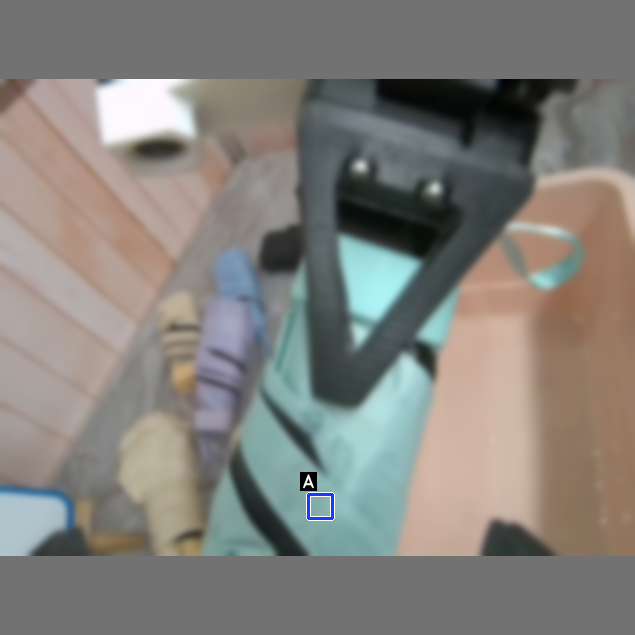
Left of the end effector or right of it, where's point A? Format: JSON {"result": "right"}
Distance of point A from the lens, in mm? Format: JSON {"result_mm": 126}
